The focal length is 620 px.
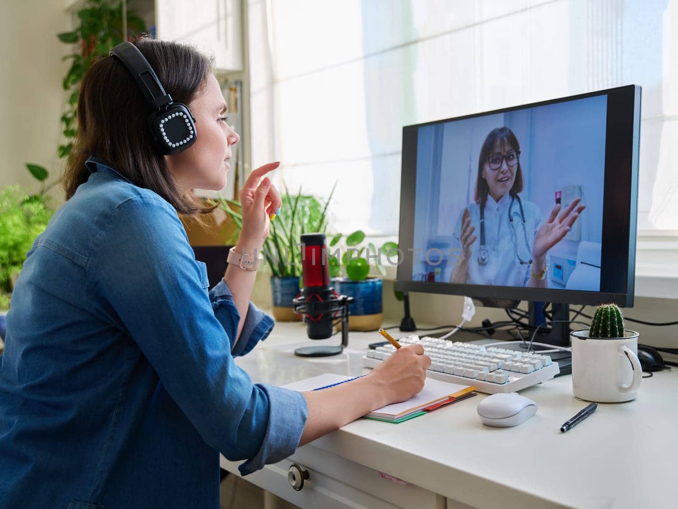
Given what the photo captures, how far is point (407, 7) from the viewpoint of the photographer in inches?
72.9

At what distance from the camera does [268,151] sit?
8.13ft

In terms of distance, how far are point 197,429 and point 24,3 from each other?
3.47 metres

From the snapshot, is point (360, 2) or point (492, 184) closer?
point (492, 184)

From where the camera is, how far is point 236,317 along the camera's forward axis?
116 cm

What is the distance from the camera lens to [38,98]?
345 centimetres

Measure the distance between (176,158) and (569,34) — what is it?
0.97m

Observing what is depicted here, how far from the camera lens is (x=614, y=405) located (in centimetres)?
87

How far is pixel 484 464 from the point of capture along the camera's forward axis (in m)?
0.66

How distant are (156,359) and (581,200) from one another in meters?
0.76

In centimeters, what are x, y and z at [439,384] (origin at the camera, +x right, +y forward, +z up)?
(16, 97, -21)

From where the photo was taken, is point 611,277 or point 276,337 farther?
point 276,337

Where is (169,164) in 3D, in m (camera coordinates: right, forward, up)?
(-0.26, 0.95, 0.14)

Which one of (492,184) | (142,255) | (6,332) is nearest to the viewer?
(142,255)

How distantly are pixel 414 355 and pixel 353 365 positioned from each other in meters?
0.29

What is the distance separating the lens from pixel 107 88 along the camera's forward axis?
88 centimetres

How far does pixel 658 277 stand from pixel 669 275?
0.8 inches

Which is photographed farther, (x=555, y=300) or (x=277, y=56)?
(x=277, y=56)

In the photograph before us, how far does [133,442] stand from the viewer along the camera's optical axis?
2.51ft

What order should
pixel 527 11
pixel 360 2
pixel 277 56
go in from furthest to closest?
pixel 277 56
pixel 360 2
pixel 527 11

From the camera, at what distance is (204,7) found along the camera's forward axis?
2.35 m

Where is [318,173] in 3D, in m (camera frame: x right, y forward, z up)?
(-0.07, 2.27, 0.30)

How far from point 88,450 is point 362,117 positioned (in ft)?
5.07
